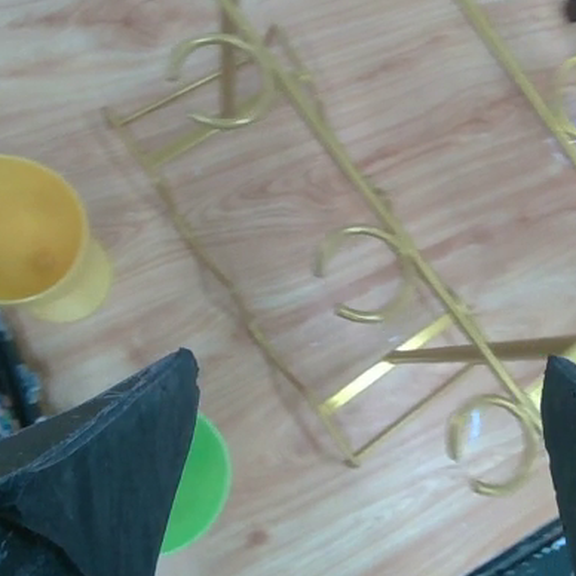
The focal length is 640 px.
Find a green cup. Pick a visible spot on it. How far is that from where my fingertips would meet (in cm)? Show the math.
Where the fingertips would meet: pixel (366, 366), depth ≈ 14.9 cm
Green cup: pixel (205, 474), depth ≈ 36.8 cm
Forward = object depth − fingertip depth = 36.8 − 14.9 = 21.9 cm
Right of the fingertips ≈ -9.4 cm
Down from the fingertips ≈ 8.8 cm
Distance = √(forward² + right² + down²) = √(21.9² + (-9.4)² + 8.8²) = 25.4 cm
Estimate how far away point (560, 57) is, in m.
0.652
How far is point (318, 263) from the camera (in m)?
0.548
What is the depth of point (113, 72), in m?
0.529
